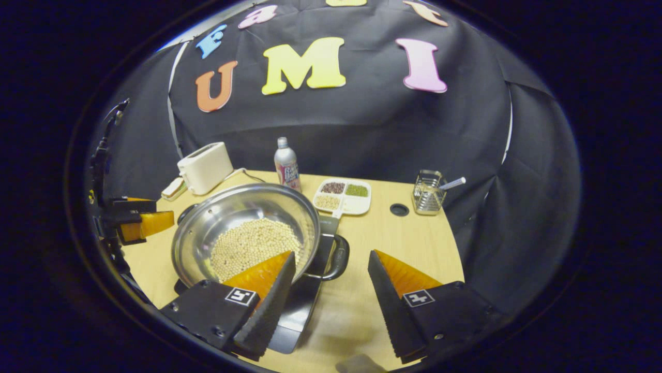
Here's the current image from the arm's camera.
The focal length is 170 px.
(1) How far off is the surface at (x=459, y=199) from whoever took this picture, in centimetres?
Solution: That's 60.5 centimetres.
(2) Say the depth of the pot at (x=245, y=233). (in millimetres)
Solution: Roughly 275 millimetres from the viewpoint.
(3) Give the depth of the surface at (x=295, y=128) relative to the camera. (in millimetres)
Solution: Roughly 594 millimetres from the viewpoint.
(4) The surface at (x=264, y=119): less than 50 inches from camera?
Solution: Yep.
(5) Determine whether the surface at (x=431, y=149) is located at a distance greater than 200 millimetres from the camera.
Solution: Yep.
